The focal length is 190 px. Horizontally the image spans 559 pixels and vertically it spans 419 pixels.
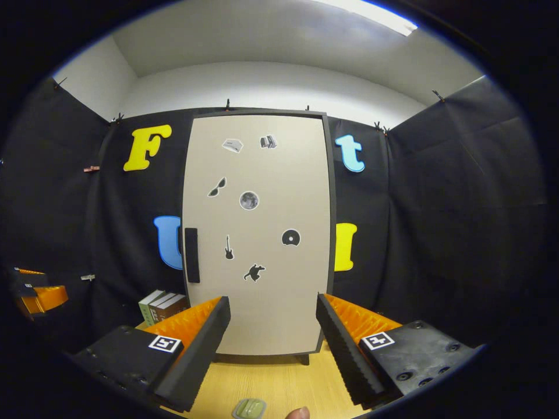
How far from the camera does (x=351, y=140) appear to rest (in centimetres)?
109.1

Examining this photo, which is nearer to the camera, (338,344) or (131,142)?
(338,344)

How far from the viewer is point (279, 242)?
1.430 feet

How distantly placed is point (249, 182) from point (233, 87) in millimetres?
1150

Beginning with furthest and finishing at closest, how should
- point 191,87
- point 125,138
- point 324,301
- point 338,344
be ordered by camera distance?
point 191,87 > point 125,138 > point 324,301 > point 338,344

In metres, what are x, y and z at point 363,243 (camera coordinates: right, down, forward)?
(0.545, 0.246, 1.109)

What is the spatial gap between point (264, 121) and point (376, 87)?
178.1 centimetres

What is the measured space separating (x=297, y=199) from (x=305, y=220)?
60mm

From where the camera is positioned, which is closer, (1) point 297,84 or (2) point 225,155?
(2) point 225,155

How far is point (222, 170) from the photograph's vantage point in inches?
17.70

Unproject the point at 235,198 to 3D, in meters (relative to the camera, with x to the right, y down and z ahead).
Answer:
(-0.107, -0.030, 0.443)

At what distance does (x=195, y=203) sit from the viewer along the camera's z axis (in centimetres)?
44.0

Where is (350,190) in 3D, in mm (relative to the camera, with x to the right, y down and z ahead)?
(452, -141, 1116)

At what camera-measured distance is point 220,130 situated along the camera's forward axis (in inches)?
18.12

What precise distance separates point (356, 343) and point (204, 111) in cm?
126.3

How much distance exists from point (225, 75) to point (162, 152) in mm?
861

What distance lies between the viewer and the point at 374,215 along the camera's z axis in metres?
1.09

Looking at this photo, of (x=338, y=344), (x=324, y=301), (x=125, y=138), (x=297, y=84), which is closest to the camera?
(x=338, y=344)

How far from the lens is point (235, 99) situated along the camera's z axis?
1.07 m

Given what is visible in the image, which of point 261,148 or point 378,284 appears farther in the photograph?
point 378,284

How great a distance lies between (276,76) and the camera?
117.7 cm

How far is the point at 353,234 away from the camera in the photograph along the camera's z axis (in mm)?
1117

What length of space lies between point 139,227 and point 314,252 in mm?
894
